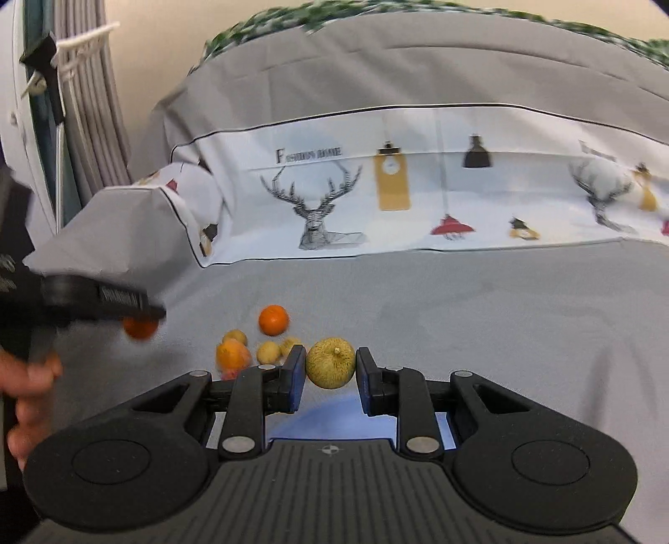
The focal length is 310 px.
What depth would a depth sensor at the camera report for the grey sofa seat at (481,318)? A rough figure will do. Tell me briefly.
345 mm from the camera.

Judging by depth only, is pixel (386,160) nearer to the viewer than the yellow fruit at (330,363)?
no

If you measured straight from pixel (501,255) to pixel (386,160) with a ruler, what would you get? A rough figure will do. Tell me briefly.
About 270 mm, straight-line.

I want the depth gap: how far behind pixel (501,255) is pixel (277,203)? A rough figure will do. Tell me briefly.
Approximately 154 mm.

